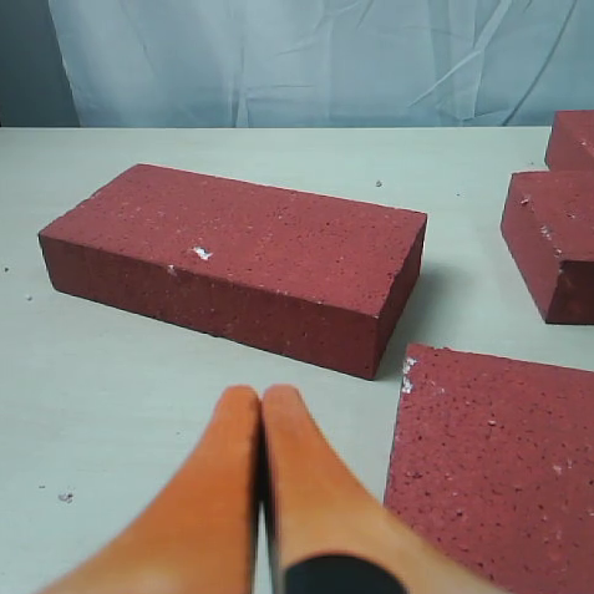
the brick at [303, 277] L-R distance from jaws - 3 centimetres to the right
the brick at [303, 277] along-axis distance ahead of gripper - 24 centimetres
